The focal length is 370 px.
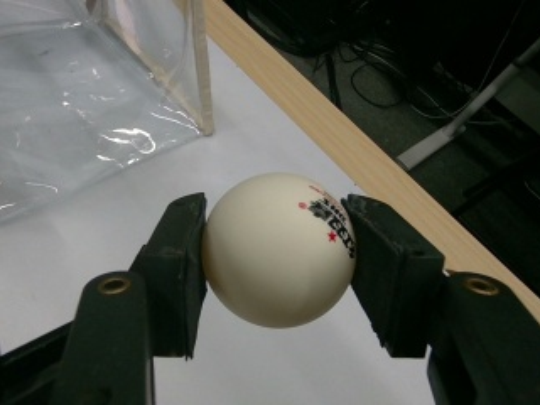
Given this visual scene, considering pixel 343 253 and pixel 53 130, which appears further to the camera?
pixel 53 130

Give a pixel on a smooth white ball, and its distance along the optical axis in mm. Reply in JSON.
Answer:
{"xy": [277, 252], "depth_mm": 80}

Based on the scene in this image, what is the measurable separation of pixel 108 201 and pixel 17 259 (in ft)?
0.250

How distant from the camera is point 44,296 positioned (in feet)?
0.783

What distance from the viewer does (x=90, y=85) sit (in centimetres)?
35.1

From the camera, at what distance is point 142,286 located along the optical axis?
6.7 cm

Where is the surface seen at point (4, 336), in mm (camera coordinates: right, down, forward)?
(-168, 85, 219)

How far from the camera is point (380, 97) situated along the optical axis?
1.635 m

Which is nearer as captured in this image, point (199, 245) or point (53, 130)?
point (199, 245)

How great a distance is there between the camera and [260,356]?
0.264m

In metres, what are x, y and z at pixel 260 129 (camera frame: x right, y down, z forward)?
(-0.010, -0.078, 0.388)

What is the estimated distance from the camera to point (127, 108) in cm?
34.8

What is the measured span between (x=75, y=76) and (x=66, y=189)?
0.446ft

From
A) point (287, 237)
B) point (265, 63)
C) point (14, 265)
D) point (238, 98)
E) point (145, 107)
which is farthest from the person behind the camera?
point (265, 63)

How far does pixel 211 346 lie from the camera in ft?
0.840

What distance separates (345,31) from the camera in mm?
1655

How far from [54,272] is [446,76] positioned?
189.9 centimetres

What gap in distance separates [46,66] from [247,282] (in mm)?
375
